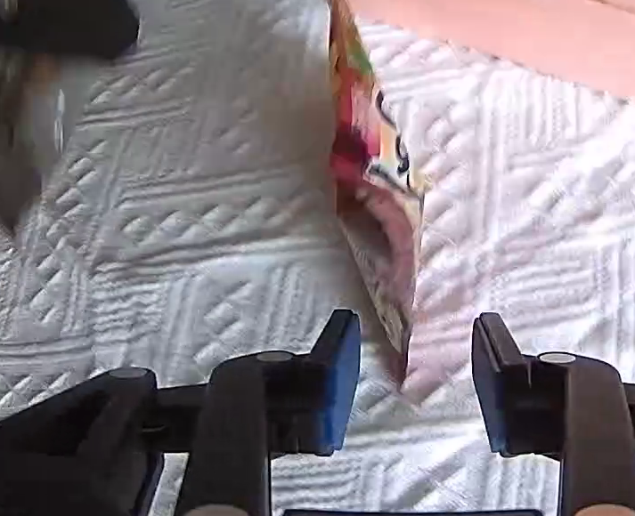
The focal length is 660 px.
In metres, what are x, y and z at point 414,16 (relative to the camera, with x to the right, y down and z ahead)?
(0.039, -0.100, 0.260)

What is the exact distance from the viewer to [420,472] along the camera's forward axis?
210mm

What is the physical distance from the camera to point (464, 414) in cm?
21.3

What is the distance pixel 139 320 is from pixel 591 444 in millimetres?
208

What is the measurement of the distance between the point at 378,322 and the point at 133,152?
13.5 cm

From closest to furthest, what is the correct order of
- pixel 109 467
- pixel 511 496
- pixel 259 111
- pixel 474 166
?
1. pixel 109 467
2. pixel 511 496
3. pixel 474 166
4. pixel 259 111

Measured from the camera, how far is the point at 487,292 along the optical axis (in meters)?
0.225

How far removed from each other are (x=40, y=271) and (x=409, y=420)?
0.553 feet

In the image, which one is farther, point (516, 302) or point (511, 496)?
point (516, 302)

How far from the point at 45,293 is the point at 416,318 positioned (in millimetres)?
157

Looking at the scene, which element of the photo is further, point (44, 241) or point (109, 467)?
point (44, 241)

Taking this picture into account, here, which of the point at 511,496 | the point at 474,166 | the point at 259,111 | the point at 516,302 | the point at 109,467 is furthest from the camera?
the point at 259,111

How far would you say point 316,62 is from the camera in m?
0.279

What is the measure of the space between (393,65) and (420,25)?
0.021 metres

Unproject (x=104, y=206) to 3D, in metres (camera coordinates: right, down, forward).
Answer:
(-0.093, -0.020, 0.278)

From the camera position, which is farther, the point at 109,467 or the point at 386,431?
the point at 386,431

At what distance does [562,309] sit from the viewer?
216 mm

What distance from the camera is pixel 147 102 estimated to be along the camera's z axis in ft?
0.963

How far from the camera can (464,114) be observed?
253mm

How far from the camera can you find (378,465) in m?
0.214

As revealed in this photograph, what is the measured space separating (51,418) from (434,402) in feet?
0.505

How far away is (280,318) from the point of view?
0.241 metres

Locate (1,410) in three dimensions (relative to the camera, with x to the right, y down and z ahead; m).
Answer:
(-0.135, 0.067, 0.255)
